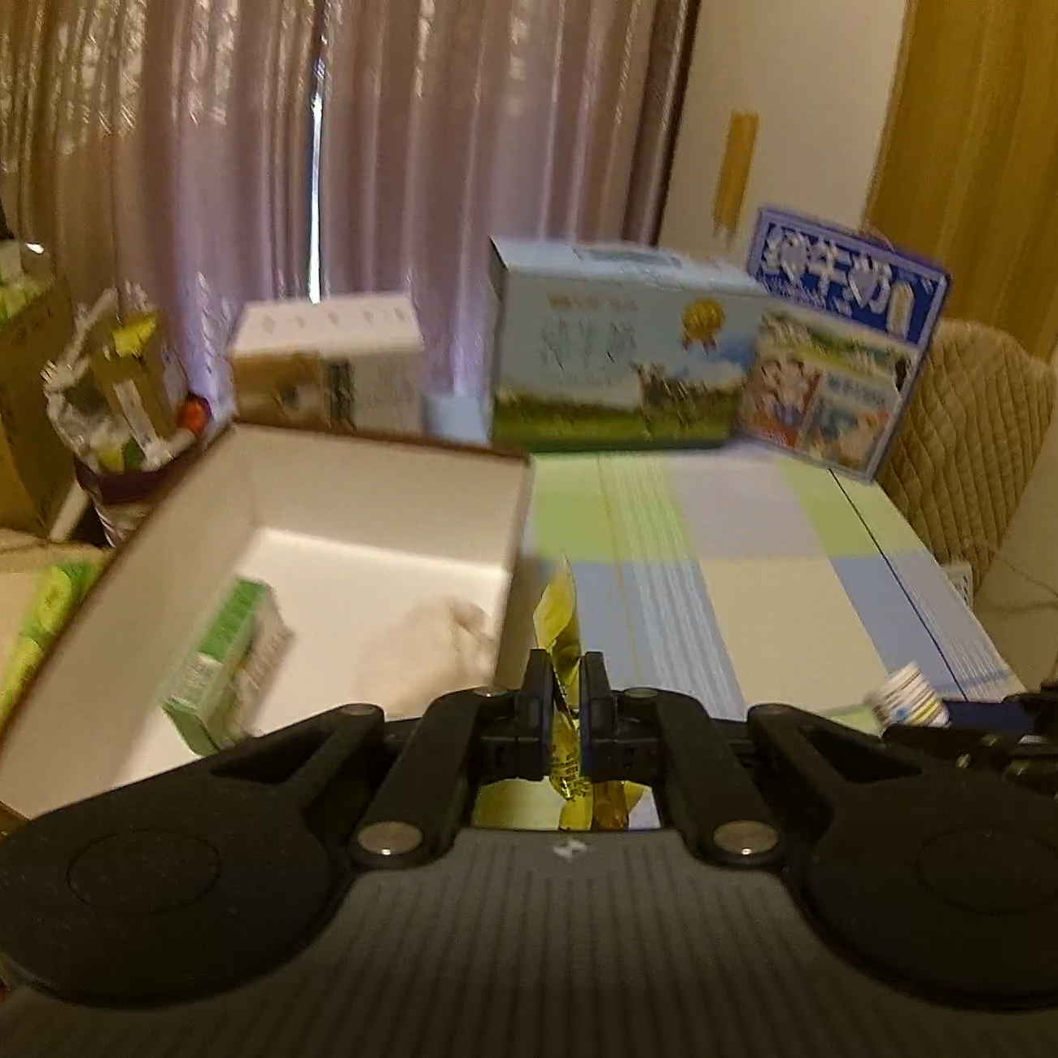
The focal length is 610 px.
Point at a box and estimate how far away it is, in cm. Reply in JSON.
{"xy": [618, 347], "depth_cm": 55.3}
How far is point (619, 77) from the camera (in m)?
1.069
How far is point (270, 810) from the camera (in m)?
0.061
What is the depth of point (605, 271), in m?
0.517
